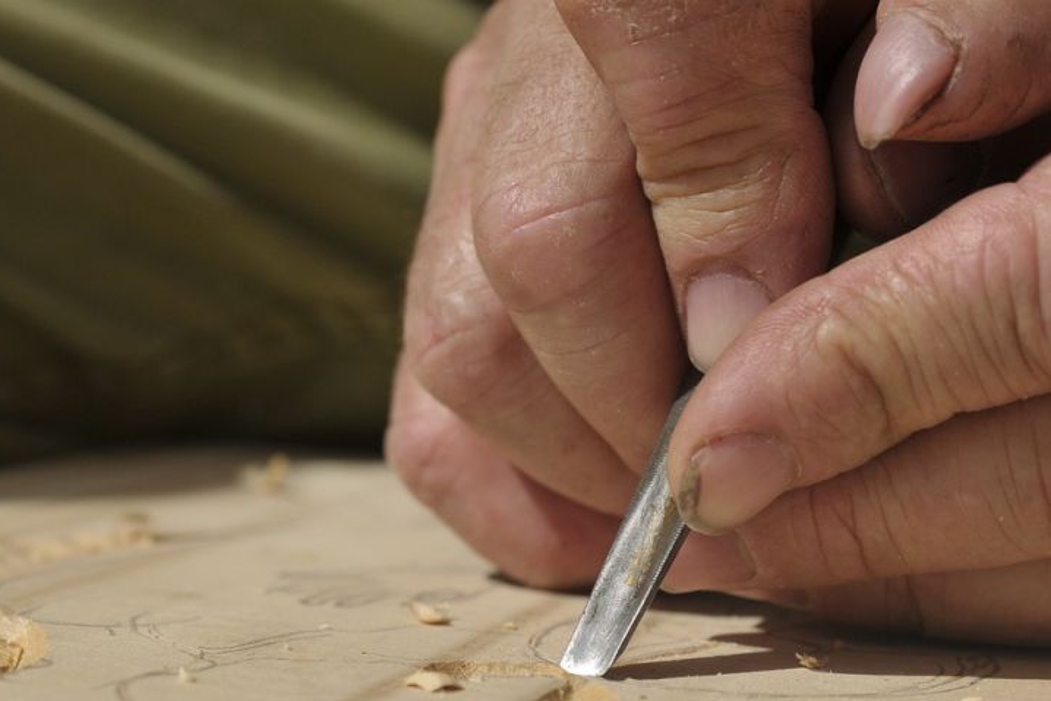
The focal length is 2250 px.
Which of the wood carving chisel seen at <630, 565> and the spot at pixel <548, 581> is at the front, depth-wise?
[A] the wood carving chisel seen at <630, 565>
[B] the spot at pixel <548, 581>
A
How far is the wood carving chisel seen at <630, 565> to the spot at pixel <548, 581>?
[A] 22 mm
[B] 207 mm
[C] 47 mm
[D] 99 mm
C
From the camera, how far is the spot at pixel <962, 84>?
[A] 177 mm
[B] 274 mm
B
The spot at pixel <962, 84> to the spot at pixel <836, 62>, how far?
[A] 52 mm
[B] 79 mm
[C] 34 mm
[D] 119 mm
C
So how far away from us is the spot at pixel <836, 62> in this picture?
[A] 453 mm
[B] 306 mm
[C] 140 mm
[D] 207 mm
B
